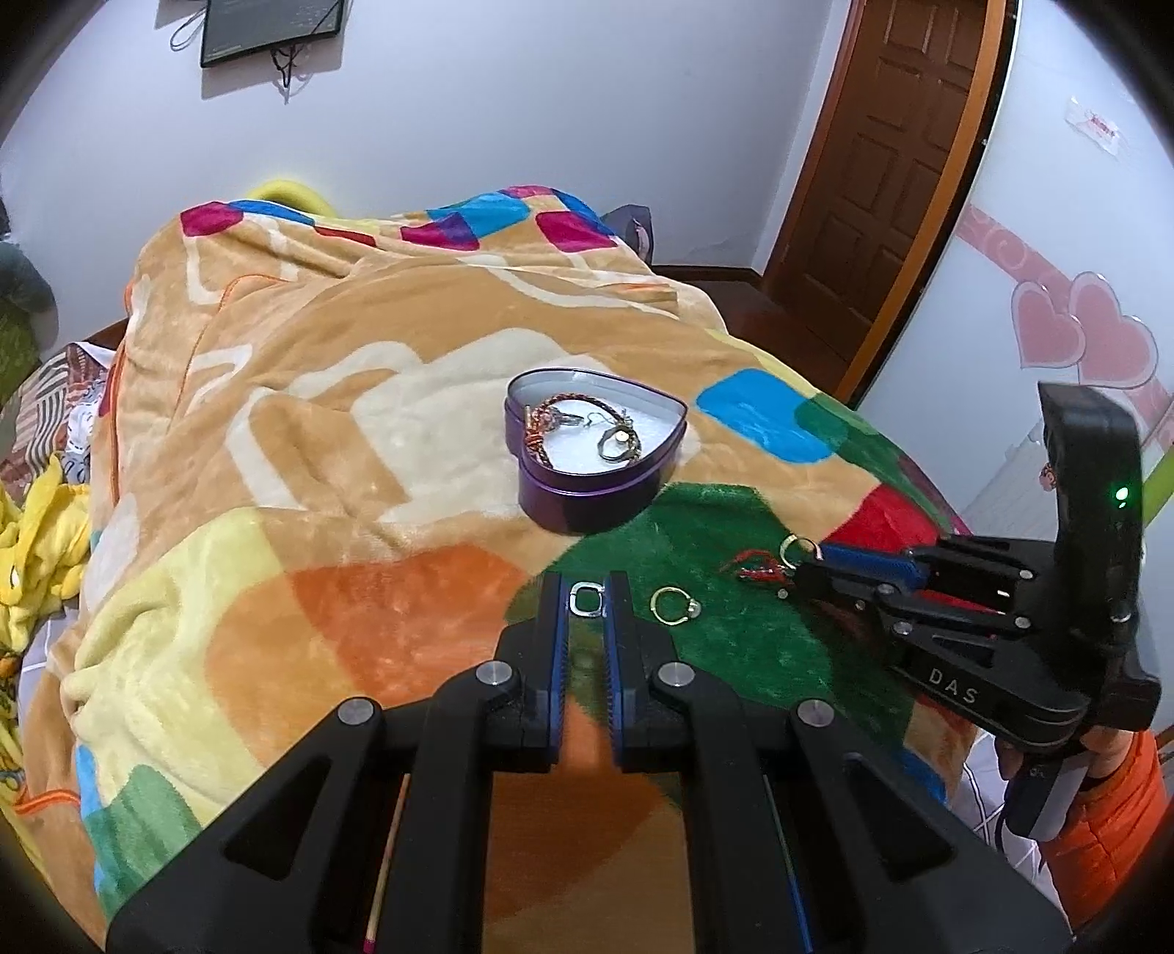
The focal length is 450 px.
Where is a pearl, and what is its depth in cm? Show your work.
Location: (675, 606)
Opposite edges: (651, 594), (694, 619)
Span in the image = √((694 - 651)² + (619 - 594)²) = 50 px
Real span ≈ 2.2 cm
Depth = focal length · real span / span in the image = 450 · 2.2 / 50 = 19.8 cm
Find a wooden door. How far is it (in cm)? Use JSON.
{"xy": [879, 185], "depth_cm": 126.7}
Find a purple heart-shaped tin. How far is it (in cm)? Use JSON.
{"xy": [599, 449], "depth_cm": 23.4}
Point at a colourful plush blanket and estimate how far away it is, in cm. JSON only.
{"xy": [366, 439], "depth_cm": 23.0}
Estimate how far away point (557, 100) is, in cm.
106.8
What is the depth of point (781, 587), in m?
0.204
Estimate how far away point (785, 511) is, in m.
0.231
